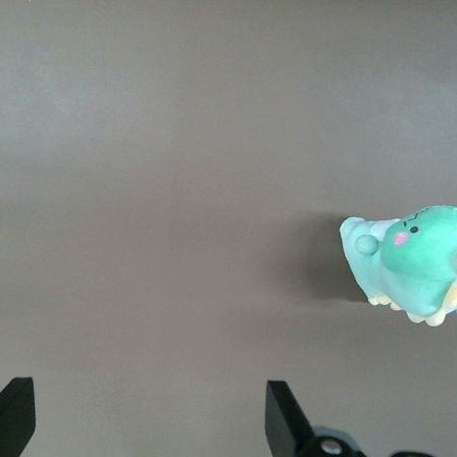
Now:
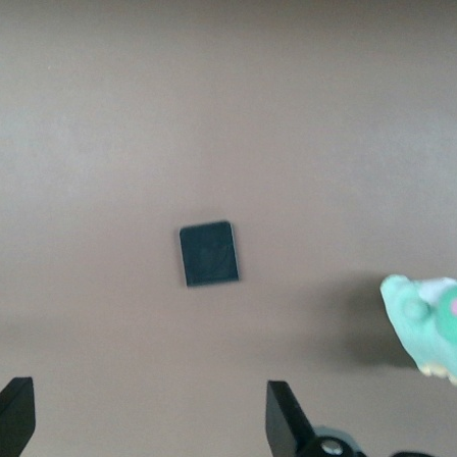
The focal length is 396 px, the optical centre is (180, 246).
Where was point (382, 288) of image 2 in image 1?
[341, 228]
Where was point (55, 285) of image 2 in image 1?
[38, 219]
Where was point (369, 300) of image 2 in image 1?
[329, 239]
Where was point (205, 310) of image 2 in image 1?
[179, 245]
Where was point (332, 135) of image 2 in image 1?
[303, 81]
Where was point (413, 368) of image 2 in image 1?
[363, 299]
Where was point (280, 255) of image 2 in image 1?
[249, 195]
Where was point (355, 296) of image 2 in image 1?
[316, 235]
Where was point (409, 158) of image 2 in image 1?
[374, 106]
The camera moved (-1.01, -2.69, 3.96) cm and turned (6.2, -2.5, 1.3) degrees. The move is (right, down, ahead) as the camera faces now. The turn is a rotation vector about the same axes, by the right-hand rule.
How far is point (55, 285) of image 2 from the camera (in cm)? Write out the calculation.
Match in image 1: (38, 219)
Lens distortion: small
Corrected for the turn = (38, 219) rotated by (-6.2, 2.5, -1.3) degrees = (57, 265)
Shift in y = 265 - 285 = -20 px
Pixels from centre = 265 - 246 = 19 px
Depth = (focal length × move down - pixels from centre × move ahead) / shift = (396 × (-2.69) - 19 × 3.96) / (-20) = (-1065.24 - 75.24) / (-20) = -1140.48 / (-20) = 57.0 cm
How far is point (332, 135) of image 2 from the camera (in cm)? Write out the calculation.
Match in image 1: (303, 81)
Lens distortion: small
Corrected for the turn = (303, 81) rotated by (-6.2, 2.5, -1.3) degrees = (314, 125)
Shift in x = 314 - 332 = -18 px
Pixels from centre = 314 - 180 = 134 px
Depth = (focal length × move right - pixels from centre × move ahead) / shift = (396 × (-1.01) - 134 × 3.96) / (-18) = (-399.96 - 530.64) / (-18) = -930.6 / (-18) = 51.7 cm
